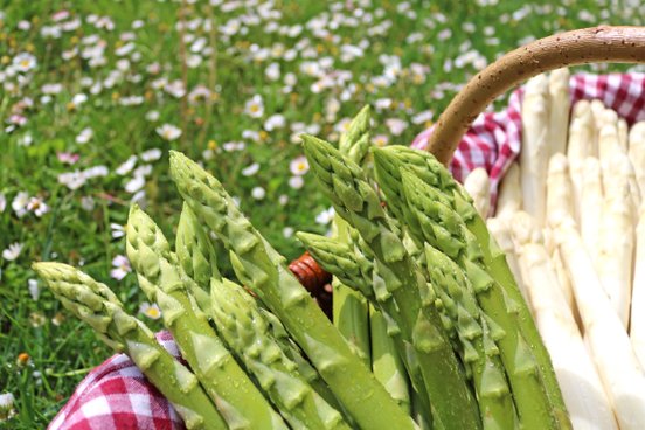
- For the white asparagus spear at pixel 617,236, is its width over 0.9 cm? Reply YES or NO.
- YES
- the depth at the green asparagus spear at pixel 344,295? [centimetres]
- approximately 79.3 cm
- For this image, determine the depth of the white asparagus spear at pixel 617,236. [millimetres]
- approximately 880 mm
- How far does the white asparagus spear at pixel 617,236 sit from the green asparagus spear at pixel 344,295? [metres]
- approximately 0.198 m
